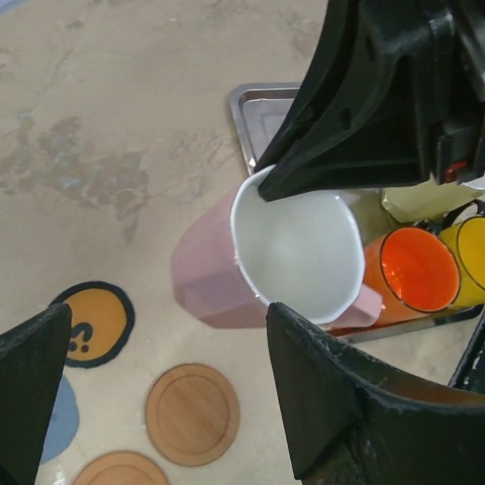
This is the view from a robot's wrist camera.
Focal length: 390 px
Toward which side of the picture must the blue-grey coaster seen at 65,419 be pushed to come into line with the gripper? Right.
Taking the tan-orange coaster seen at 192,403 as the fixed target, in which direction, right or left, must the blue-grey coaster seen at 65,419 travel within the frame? Right.
